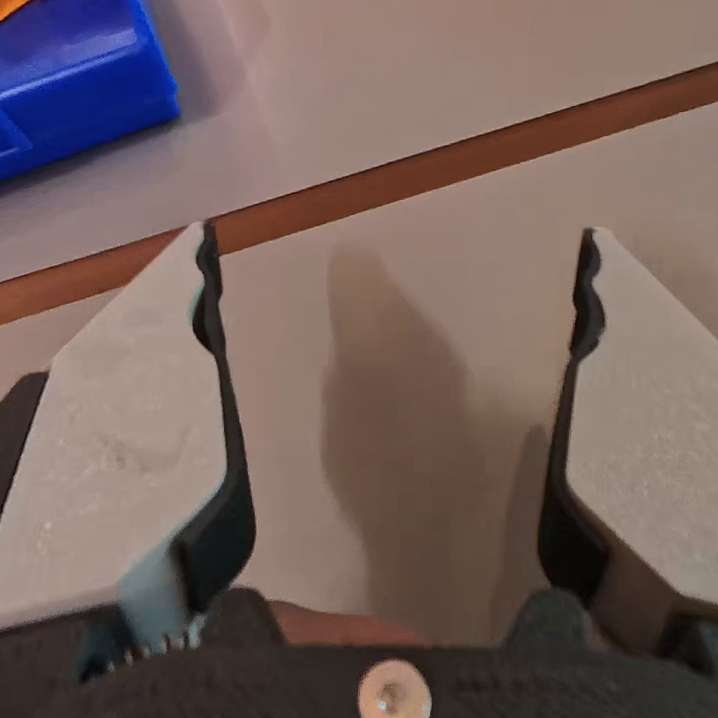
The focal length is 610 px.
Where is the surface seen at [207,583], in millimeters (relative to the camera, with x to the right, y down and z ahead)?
(-17, 25, 77)

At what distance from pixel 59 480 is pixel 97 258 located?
0.20m

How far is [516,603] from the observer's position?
170 mm

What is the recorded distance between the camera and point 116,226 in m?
0.25

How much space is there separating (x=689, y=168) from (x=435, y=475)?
14.9 centimetres

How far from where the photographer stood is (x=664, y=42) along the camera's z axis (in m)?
0.24

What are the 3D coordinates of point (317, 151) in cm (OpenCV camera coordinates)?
(-1.7, -9.1, 25.1)

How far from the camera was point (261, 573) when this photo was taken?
18.7 centimetres

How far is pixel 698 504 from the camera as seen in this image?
7.1 centimetres

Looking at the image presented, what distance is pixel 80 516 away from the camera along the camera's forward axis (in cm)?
7.4

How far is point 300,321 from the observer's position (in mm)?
218

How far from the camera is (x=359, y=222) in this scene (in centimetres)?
23.1

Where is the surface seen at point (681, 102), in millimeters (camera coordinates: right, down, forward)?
(134, -107, 229)

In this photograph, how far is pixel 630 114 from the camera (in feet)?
0.76
